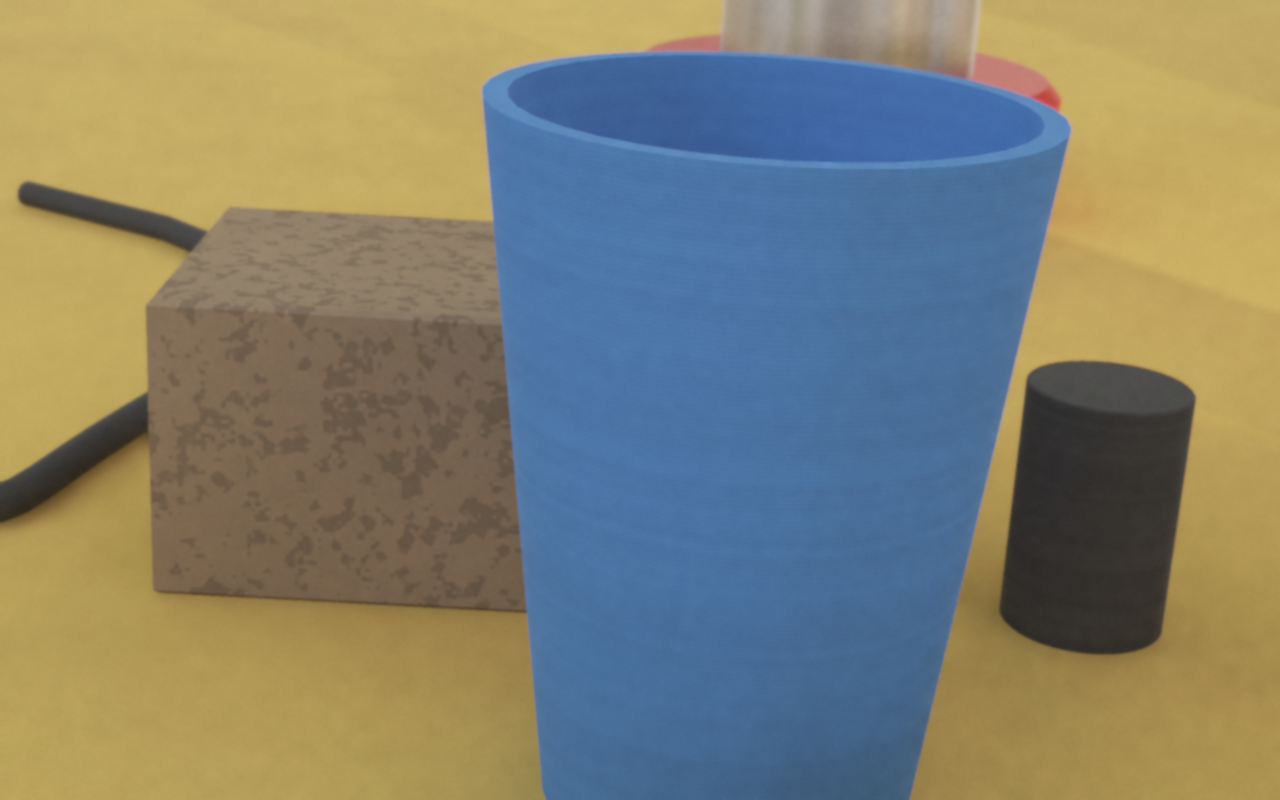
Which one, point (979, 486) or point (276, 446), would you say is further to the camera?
point (276, 446)

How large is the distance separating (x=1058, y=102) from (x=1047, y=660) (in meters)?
0.30

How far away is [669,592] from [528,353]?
3.2cm

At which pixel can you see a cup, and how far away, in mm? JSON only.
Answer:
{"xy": [753, 403], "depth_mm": 224}

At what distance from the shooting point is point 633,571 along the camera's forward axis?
0.778ft

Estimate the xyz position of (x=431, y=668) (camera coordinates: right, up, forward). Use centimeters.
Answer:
(-3.0, -3.9, 30.2)

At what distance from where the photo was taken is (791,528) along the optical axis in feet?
0.76

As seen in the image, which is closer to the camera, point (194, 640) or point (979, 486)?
point (979, 486)

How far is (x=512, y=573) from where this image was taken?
1.044 feet

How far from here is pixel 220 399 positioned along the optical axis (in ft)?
1.02

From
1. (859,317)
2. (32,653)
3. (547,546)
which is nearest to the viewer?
(859,317)

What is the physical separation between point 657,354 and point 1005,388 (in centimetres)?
4.5

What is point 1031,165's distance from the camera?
225mm

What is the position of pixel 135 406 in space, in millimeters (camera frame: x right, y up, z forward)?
(-92, -1, 381)

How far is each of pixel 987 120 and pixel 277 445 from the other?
0.388 ft

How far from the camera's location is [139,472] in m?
0.37

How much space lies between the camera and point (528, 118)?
22.9 cm

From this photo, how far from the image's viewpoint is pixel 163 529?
0.32 metres
